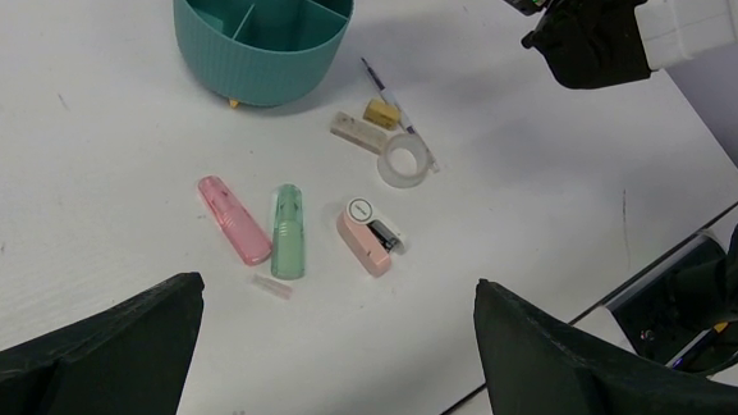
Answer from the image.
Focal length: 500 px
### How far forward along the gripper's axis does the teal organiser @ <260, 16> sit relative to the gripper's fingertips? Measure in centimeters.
31.0 cm

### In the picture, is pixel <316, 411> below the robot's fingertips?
Yes

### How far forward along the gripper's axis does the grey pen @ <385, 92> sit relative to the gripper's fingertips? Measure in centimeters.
36.4 cm

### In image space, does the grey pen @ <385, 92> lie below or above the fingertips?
Above

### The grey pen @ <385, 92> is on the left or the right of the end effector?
Right

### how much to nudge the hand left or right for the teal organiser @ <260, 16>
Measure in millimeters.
Left by 74 mm

